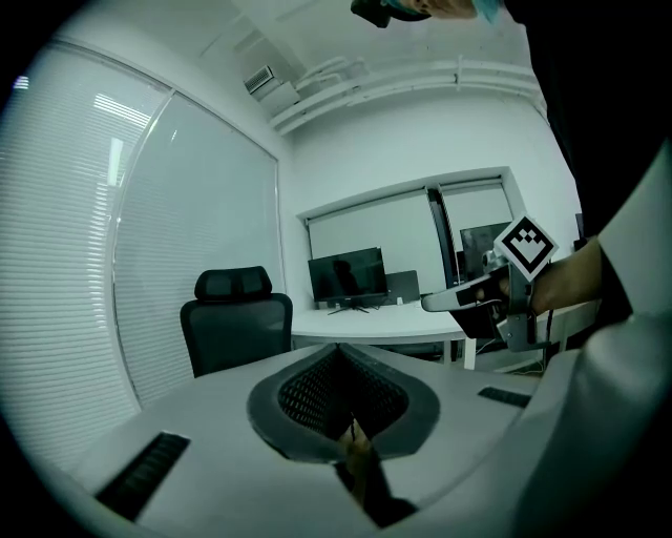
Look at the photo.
**I'm checking: pixel [441, 140] further than 73 cm from the camera?
[A] Yes [B] No**
A

**Along the viewing direction, how far away is pixel [233, 185]?
[A] 359 cm [B] 99 cm [C] 52 cm [D] 189 cm**
B

**How far back from the lens is pixel [305, 308]?
[A] 76 cm [B] 158 cm**
B

**Distance of pixel [420, 266] from the lens?
[A] 260 cm [B] 138 cm**
B

**Looking at this photo, what's the depth of pixel [274, 193]?
[A] 144 cm [B] 226 cm**
A

**Estimate how far pixel [305, 308] lies from pixel [441, 140] in the physical scene.
[A] 441 cm [B] 313 cm [C] 223 cm [D] 158 cm**
C

